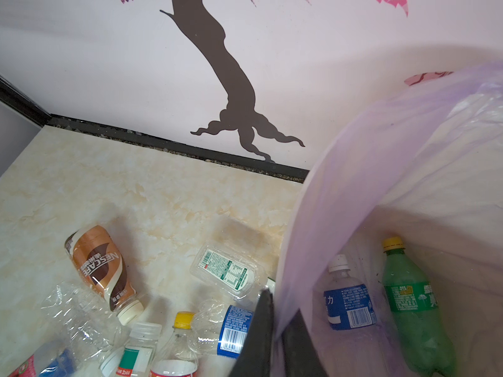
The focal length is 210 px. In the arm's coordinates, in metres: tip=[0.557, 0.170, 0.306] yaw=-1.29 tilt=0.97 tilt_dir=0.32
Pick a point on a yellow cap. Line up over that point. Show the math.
Yellow cap: pixel (183, 318)
Going straight down, the gripper lands at: (285, 302)
Error right in the picture ≈ -0.149 m
Error up in the picture ≈ -0.018 m
Picture right, in the arm's axes = (cos(yaw), sin(yaw)) = (cos(-1.29), sin(-1.29)) = (0.277, -0.961)
Picture up, in the arm's axes = (-sin(yaw), cos(yaw)) = (0.961, 0.277)
Move = error right × picture right + error up × picture up = -0.149 × (0.277, -0.961) + (-0.018) × (0.961, 0.277) = (-0.059, 0.138) m
New position = tip + move = (0.557, 0.170) + (-0.059, 0.138) = (0.498, 0.308) m
Length of the move = √((-0.059)² + 0.138²) = 0.150 m
Lined up to begin with (within 0.02 m)? 0.150 ≥ 0.02, so no
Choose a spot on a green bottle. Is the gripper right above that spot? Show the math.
Green bottle: pixel (428, 352)
Going straight down, the gripper lands at: (285, 302)
Error right in the picture ≈ 0.171 m
Error up in the picture ≈ -0.052 m
Picture right, in the arm's axes = (cos(yaw), sin(yaw)) = (cos(-1.29), sin(-1.29)) = (0.277, -0.961)
Picture up, in the arm's axes = (-sin(yaw), cos(yaw)) = (0.961, 0.277)
Move = error right × picture right + error up × picture up = 0.171 × (0.277, -0.961) + (-0.052) × (0.961, 0.277) = (-0.003, -0.179) m
New position = tip + move = (0.557, 0.170) + (-0.003, -0.179) = (0.554, -0.009) m
Length of the move = √((-0.003)² + (-0.179)²) = 0.179 m
Lined up (within 0.02 m)? 0.179 ≥ 0.02, so no
